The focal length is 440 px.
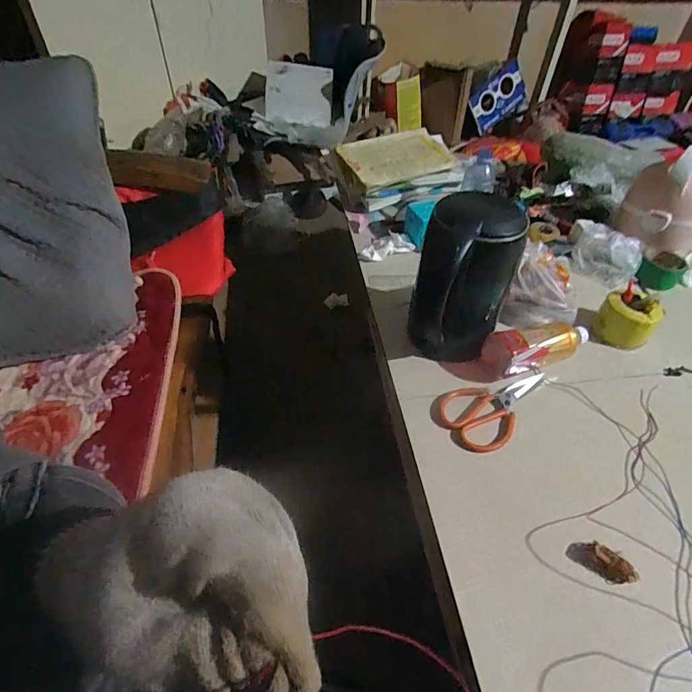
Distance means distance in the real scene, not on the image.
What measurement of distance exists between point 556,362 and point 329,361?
712 millimetres

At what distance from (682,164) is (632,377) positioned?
1.496 ft

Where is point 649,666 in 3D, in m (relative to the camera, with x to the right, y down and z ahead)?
(0.304, 0.322, 0.425)

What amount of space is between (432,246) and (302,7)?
1.685m

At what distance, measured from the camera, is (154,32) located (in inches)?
58.07

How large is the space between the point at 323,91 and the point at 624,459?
1.645 metres

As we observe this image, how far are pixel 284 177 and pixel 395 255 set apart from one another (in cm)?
96.8

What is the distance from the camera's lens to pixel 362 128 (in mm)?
1984

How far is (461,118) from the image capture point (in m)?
2.121

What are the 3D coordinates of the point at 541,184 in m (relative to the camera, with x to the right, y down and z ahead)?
(0.483, -0.396, 1.107)

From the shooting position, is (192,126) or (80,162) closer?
(80,162)

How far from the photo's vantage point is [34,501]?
0.793 feet

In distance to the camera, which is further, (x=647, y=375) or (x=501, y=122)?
(x=501, y=122)

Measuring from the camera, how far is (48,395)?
0.825m

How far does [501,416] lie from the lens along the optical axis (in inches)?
25.05

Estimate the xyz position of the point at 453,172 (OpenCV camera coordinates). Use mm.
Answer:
(255, -409, 1066)

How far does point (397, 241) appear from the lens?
933 millimetres

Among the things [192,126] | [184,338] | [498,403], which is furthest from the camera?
[192,126]

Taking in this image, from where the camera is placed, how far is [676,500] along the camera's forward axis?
0.556 metres

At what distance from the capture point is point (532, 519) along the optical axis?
0.541m

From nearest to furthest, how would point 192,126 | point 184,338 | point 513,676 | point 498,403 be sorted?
point 513,676
point 498,403
point 184,338
point 192,126

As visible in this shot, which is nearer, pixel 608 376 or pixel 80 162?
pixel 608 376

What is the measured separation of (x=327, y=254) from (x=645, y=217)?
96.1 centimetres
